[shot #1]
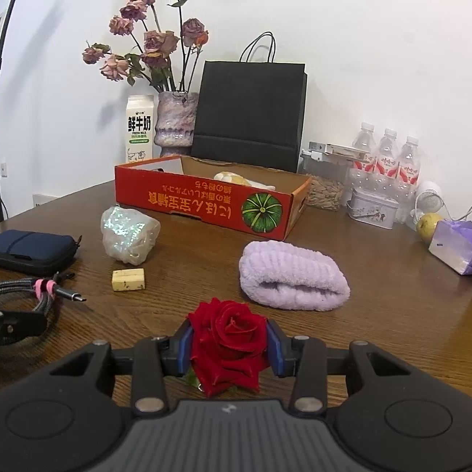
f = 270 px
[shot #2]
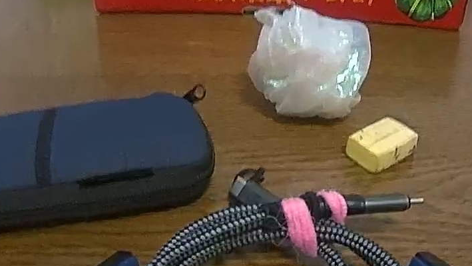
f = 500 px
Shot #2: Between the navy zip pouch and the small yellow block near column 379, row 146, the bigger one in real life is the navy zip pouch.
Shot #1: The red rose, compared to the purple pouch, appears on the left side in the image.
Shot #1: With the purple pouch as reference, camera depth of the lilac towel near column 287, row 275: closer.
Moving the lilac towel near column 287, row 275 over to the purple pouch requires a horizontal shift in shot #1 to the right.
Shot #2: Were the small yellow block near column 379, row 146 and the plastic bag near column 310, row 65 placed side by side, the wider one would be the plastic bag.
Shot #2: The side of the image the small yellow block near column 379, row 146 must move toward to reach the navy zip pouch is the left.
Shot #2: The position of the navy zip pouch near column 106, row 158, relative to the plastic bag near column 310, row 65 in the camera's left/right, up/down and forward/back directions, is 0.08 m to the left, 0.04 m down and 0.05 m back.
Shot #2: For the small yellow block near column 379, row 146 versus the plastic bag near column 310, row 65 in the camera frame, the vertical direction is down.
